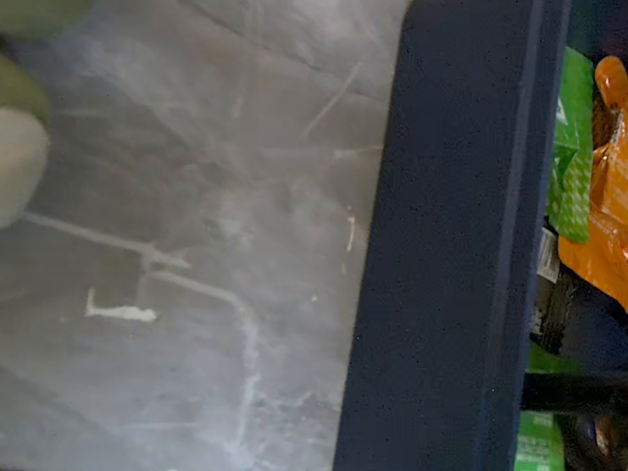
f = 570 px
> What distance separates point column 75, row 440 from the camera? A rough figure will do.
about 13cm
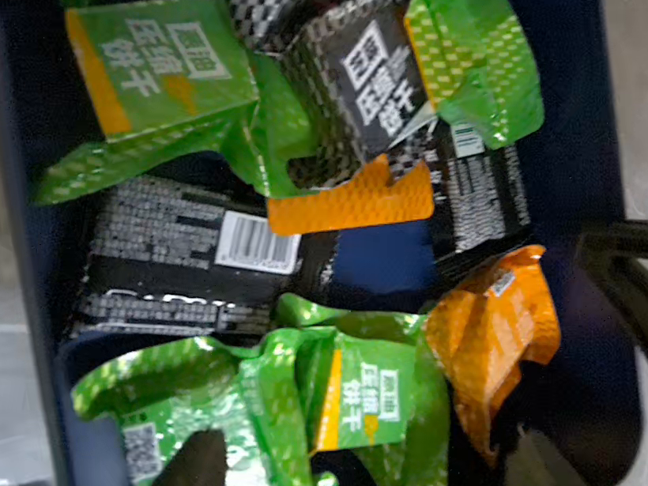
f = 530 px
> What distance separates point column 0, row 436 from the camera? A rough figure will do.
about 16cm
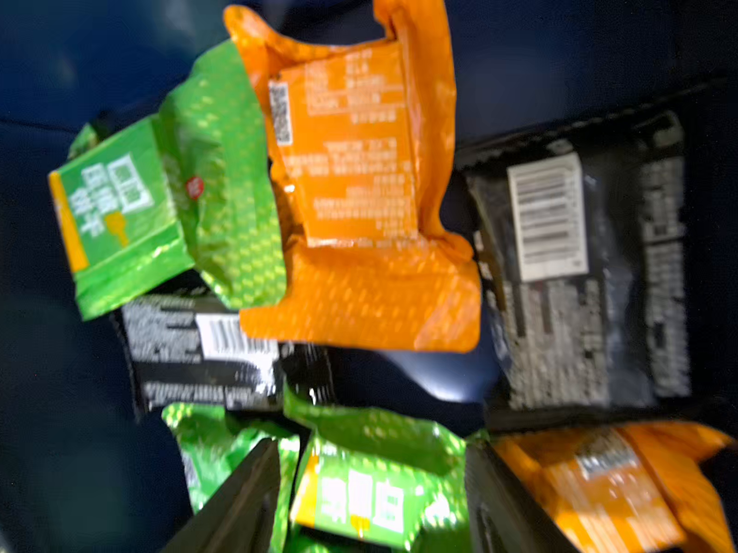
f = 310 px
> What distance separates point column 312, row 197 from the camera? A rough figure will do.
about 8cm
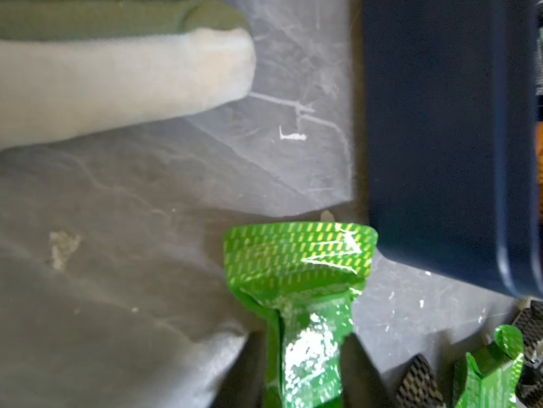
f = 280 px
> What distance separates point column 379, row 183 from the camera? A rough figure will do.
about 12cm
